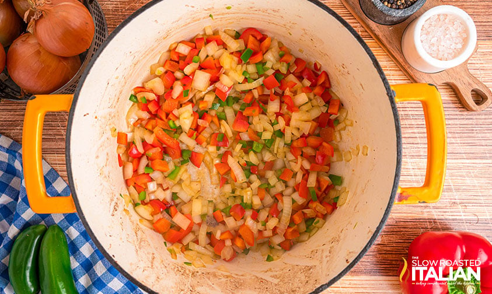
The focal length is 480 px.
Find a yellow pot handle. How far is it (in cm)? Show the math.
Pixel: (433, 143)
Edge pixels: (424, 83), (428, 202)
Apparent size = sqrt((428 - 424)**2 + (202 - 83)**2) = 119 px
Actual size ~ 9.4 cm
Depth = focal length * actual size / apparent size = 480 * 9.4 / 119 = 37.9 cm
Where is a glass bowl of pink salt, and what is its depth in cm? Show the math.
Pixel: (439, 39)
Edge pixels: (404, 56), (474, 23)
Apparent size = sqrt((474 - 404)**2 + (56 - 23)**2) = 77 px
Actual size ~ 7.5 cm
Depth = focal length * actual size / apparent size = 480 * 7.5 / 77 = 46.8 cm
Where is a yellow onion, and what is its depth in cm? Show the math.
Pixel: (38, 66)
Edge pixels: (7, 54), (70, 78)
Apparent size = sqrt((70 - 7)**2 + (78 - 54)**2) = 67 px
Actual size ~ 6.1 cm
Depth = focal length * actual size / apparent size = 480 * 6.1 / 67 = 43.7 cm
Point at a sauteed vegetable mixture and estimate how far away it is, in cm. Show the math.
Pixel: (233, 147)
Edge pixels: (210, 261), (252, 28)
Apparent size = sqrt((252 - 210)**2 + (261 - 28)**2) = 237 px
Actual size ~ 23.4 cm
Depth = focal length * actual size / apparent size = 480 * 23.4 / 237 = 47.4 cm
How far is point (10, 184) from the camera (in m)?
0.50
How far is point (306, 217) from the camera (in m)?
0.47
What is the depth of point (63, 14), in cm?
41.2
